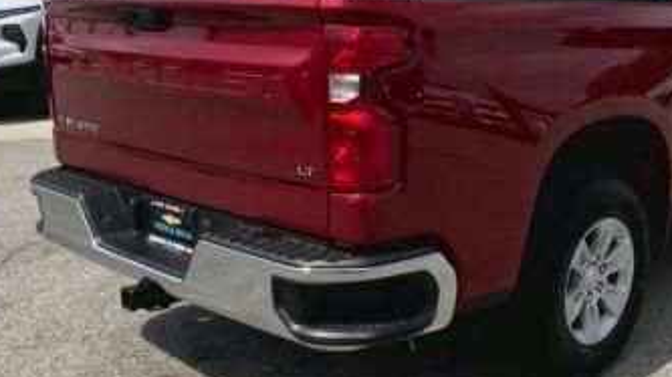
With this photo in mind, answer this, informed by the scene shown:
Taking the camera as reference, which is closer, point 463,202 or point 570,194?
point 463,202

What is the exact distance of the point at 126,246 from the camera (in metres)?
3.31

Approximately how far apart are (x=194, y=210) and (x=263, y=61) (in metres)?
0.65

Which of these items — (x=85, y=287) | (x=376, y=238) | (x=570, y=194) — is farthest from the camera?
(x=85, y=287)

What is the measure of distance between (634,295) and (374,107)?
1631 mm

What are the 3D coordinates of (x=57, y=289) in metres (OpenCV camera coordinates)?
(-1.33, 0.48, 4.65)

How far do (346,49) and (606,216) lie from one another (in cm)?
135

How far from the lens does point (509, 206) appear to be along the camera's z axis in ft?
9.37

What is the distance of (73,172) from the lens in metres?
3.74

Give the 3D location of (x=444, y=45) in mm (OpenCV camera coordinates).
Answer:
(313, -413, 2596)

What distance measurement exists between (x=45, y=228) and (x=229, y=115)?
1192 mm

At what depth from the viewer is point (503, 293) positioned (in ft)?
9.62

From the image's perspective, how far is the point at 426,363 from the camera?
3626mm

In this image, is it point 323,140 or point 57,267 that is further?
point 57,267

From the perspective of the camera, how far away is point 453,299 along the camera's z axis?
8.89 feet

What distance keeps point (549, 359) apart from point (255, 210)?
1174mm

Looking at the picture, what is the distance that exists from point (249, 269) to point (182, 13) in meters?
0.87

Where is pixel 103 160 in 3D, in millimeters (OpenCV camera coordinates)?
(-849, -108, 3516)

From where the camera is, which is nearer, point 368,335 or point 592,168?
point 368,335

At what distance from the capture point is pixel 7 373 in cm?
375

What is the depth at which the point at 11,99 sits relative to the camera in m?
10.8

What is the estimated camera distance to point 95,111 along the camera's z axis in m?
3.49

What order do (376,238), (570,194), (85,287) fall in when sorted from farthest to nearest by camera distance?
1. (85,287)
2. (570,194)
3. (376,238)
